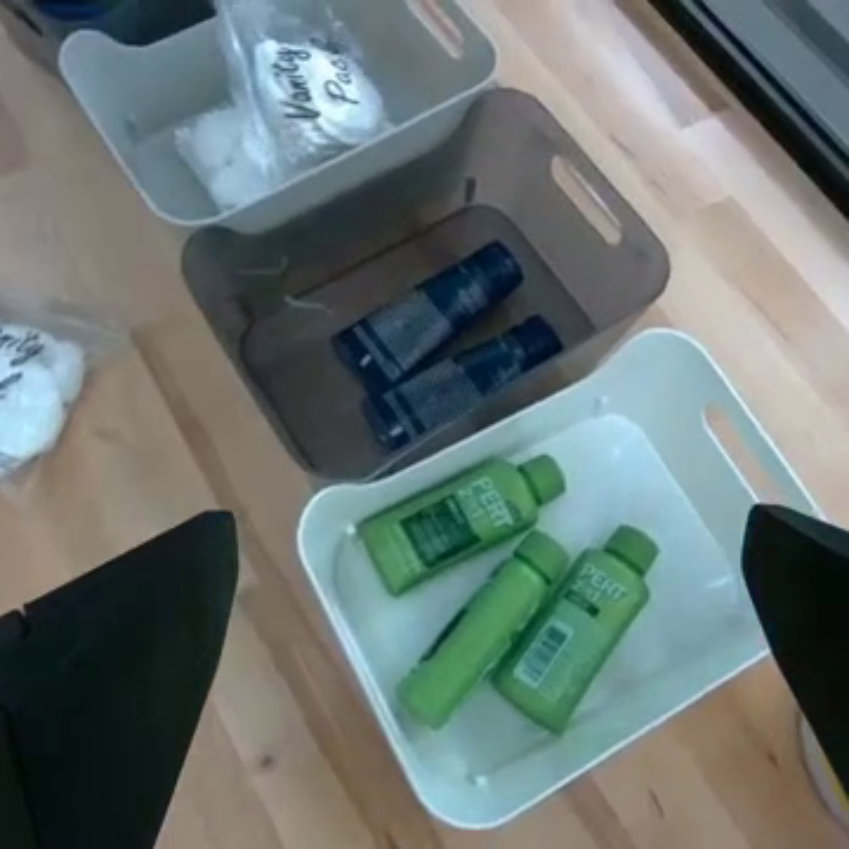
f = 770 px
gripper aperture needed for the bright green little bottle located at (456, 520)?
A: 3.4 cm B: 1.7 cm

A: 3.4 cm

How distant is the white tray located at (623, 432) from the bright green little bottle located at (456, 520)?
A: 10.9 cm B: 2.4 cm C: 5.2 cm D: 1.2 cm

A: 10.9 cm

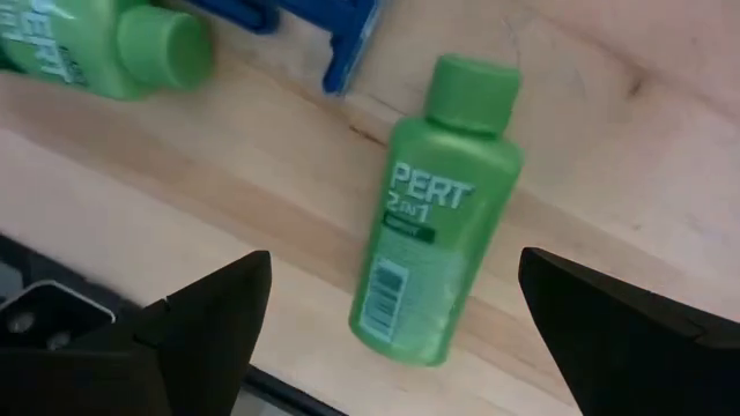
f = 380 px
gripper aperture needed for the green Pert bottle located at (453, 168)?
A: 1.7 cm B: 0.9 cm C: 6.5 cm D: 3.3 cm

D: 3.3 cm

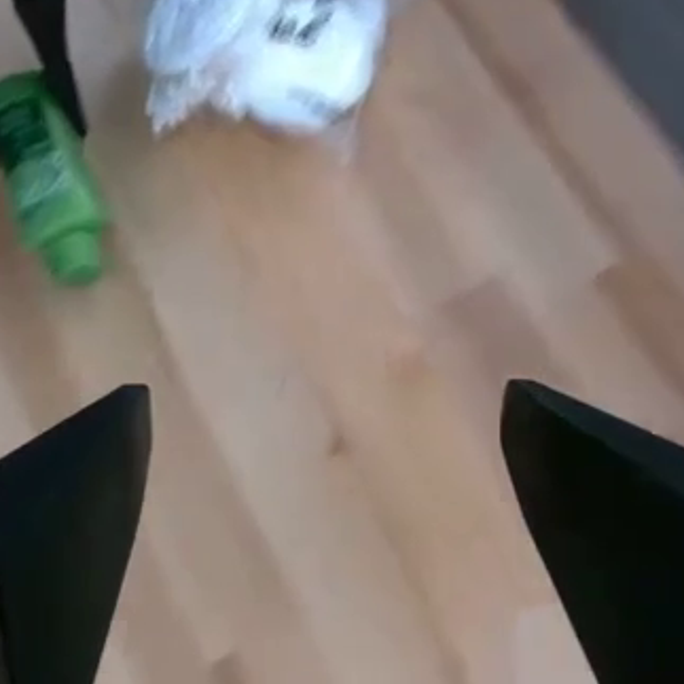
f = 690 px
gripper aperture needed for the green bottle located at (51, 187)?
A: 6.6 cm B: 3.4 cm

B: 3.4 cm

